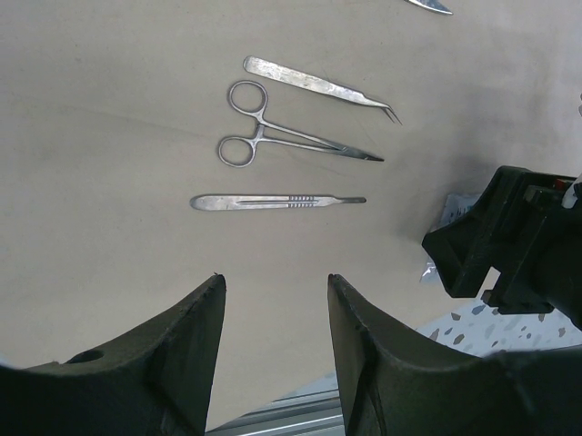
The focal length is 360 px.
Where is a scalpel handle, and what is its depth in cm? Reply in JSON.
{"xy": [274, 201], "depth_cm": 26.4}
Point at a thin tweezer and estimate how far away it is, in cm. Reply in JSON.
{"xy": [318, 88], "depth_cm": 24.1}
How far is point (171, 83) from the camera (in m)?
0.21
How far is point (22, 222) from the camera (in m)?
0.22
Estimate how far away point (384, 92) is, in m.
0.26
